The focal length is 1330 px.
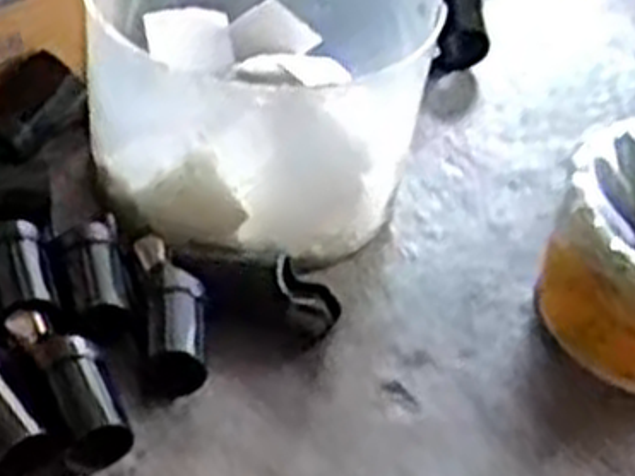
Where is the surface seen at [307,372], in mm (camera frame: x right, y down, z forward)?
(-3, 41, 408)

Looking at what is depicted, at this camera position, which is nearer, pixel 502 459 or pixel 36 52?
pixel 502 459

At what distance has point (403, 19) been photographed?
46.1 centimetres

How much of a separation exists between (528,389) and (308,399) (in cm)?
7.0

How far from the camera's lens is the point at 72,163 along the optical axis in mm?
461

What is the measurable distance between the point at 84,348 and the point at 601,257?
0.514 ft

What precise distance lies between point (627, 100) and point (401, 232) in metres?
0.13

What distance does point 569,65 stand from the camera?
1.782 ft

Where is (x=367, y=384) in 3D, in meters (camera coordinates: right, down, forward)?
(0.015, 0.045, 0.409)

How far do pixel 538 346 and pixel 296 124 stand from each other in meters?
0.11

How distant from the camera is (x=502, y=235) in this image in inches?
18.40

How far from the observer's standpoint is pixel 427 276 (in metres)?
0.45

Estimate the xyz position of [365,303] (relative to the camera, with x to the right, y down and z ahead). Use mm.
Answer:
(16, 22, 434)

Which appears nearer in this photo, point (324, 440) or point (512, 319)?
point (324, 440)

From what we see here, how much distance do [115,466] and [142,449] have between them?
10 millimetres

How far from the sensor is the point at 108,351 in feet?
1.28

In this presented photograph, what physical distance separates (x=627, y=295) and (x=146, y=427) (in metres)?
0.15

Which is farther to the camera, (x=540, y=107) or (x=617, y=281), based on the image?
(x=540, y=107)

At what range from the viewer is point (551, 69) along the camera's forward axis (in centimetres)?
54.3

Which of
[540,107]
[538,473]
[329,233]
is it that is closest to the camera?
[538,473]

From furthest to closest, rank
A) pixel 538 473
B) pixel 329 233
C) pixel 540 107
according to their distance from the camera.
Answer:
pixel 540 107
pixel 329 233
pixel 538 473

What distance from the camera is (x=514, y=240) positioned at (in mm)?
465

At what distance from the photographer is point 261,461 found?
38.4cm
